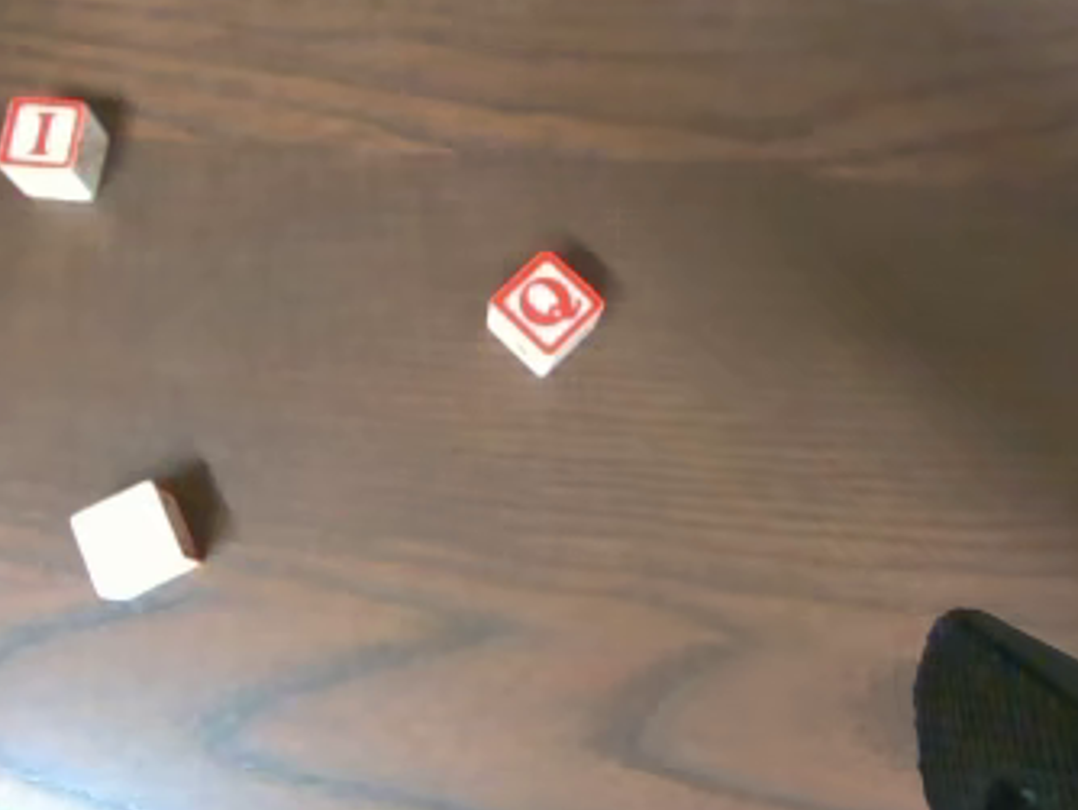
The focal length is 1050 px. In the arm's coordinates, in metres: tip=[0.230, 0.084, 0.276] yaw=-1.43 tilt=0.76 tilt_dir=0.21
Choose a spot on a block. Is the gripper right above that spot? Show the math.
Block: at (547, 304)
Spot straight below the gripper: (447, 675)
Gap right in the image ≈ 0.037 m
Gap up in the image ≈ 0.125 m
Image right, in the arm's axes = (cos(yaw), sin(yaw)) = (cos(-1.43), sin(-1.43)) = (0.140, -0.990)
Image up, in the arm's axes = (-sin(yaw), cos(yaw)) = (0.990, 0.140)
Move = gap right * image right + gap up * image up = 0.037 * (0.140, -0.990) + 0.125 * (0.990, 0.140) = (0.129, -0.019) m
Target = tip + move = (0.230, 0.084) + (0.129, -0.019) = (0.359, 0.065) m
Distance to move = sqrt(0.129^2 + (-0.019)^2) = 0.130 m
Lined up (within 0.02 m)? 0.130 >= 0.02, so no
